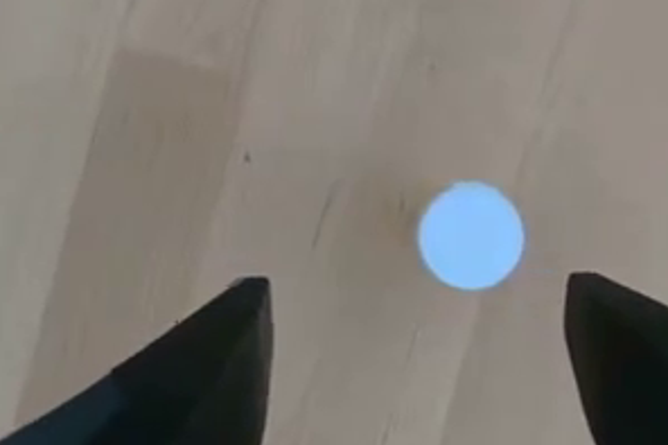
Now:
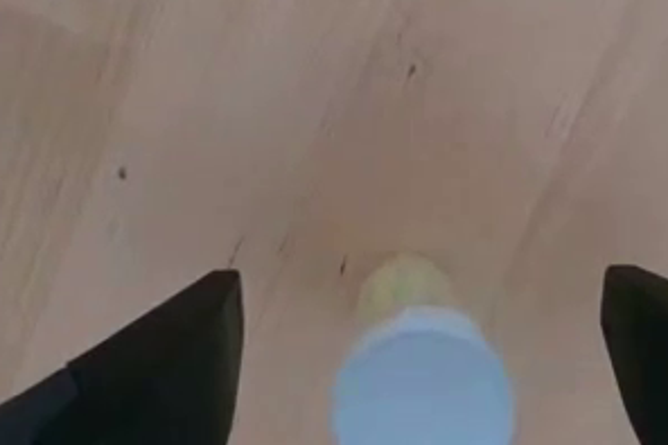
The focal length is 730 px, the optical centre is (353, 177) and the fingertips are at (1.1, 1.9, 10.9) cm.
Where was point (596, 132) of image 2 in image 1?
[552, 107]
